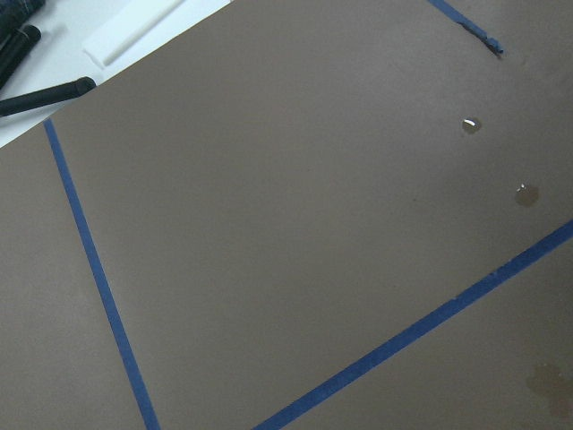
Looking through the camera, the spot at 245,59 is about 435 mm away.
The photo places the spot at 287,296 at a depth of 325 mm.
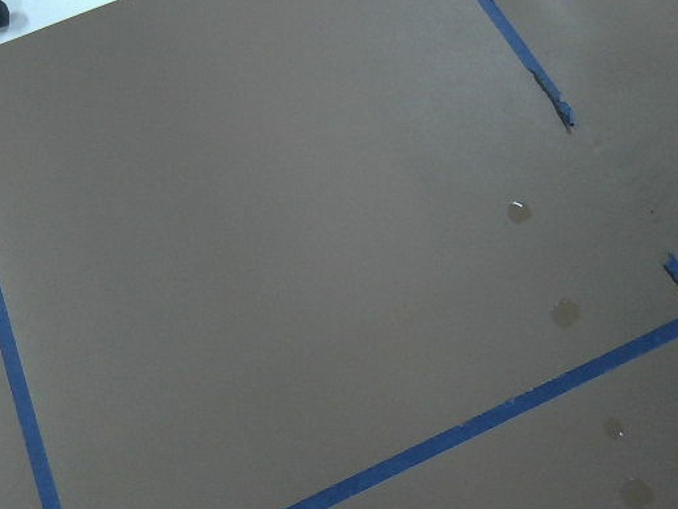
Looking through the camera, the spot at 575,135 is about 427 mm away.
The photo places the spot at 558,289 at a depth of 389 mm.
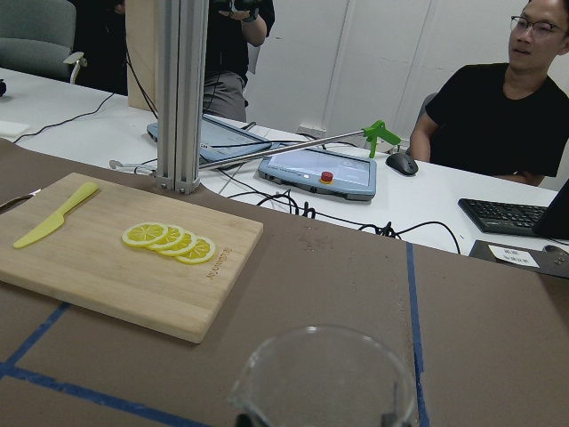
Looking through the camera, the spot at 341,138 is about 1177 mm away.
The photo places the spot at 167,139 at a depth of 651 mm.
